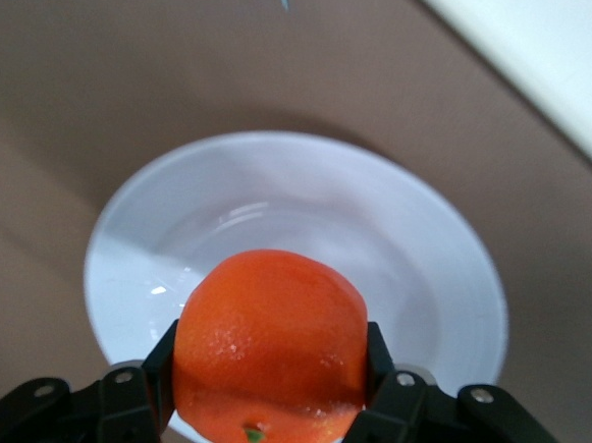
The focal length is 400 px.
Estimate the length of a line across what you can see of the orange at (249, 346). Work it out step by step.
Actual size ≈ 6.4 cm
Opposite edges: (174, 346), (366, 346)
Size in the image = 366 - 174 = 192 px
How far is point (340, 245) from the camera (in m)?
0.203
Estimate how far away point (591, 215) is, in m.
0.189
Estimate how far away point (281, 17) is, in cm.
17.6
